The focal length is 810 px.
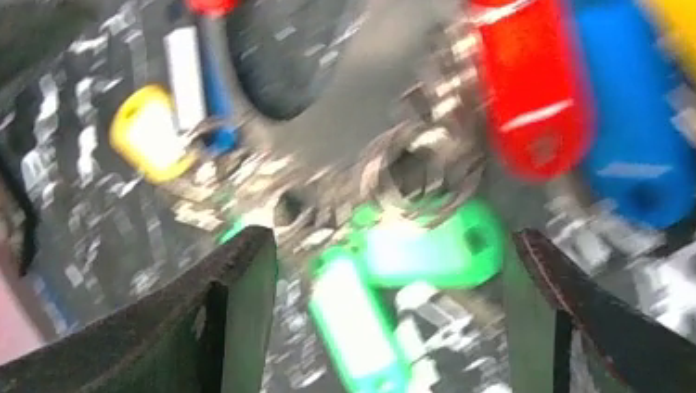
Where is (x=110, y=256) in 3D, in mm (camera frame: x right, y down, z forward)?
(-105, 27, 376)

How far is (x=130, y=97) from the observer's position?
29.8 centimetres

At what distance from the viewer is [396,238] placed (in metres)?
0.198

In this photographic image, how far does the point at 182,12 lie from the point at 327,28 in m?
0.069

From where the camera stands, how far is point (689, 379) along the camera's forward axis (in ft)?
0.237

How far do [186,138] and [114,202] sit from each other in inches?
4.04

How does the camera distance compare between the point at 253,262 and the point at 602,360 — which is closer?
the point at 602,360

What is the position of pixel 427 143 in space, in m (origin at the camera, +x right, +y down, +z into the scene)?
(0.018, -0.012, 0.177)

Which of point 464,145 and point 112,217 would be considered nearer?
point 464,145

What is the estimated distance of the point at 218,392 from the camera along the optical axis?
0.351 ft

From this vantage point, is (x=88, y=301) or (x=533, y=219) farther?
(x=88, y=301)

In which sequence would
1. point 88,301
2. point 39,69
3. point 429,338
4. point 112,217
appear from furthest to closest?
point 88,301, point 112,217, point 429,338, point 39,69

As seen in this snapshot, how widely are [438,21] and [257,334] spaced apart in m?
0.073

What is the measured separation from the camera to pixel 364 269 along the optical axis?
217mm

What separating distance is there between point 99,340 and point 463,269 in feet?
0.352

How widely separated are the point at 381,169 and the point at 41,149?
10.08 inches

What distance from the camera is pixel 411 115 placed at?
0.584ft

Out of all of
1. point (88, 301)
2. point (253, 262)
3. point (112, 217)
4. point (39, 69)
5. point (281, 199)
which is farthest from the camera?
point (88, 301)

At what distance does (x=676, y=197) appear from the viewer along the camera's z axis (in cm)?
13.6

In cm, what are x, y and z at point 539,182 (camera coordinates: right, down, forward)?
(4.0, -0.3, 16.5)

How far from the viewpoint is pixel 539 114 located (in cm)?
14.1

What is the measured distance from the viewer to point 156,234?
32.6 centimetres

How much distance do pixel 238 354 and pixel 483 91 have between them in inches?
2.94
